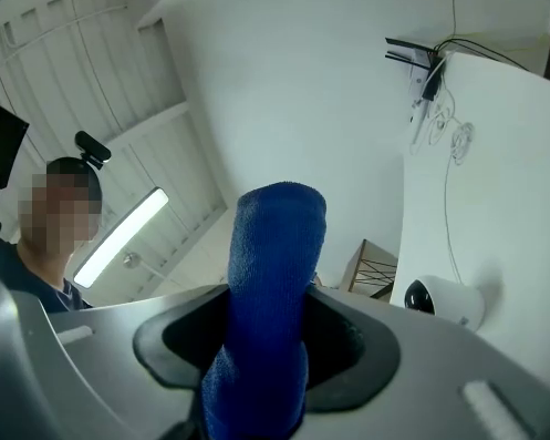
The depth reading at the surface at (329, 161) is 1.103 m.
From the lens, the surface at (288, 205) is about 0.100 m away.
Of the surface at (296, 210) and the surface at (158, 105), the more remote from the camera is the surface at (158, 105).
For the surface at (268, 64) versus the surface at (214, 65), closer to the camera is the surface at (268, 64).
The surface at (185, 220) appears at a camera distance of 2.115 m.
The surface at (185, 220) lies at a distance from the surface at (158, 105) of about 1.445 m.
